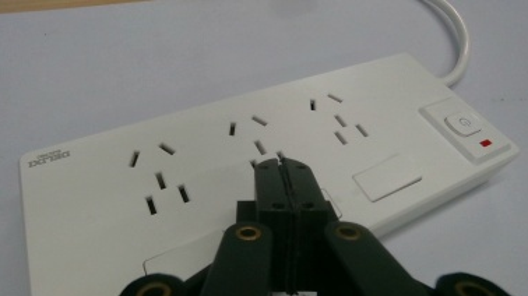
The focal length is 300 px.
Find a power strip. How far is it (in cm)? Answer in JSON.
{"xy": [134, 189], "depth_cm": 11.7}
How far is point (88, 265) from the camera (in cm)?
9.9
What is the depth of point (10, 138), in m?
0.155
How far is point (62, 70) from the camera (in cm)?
18.7
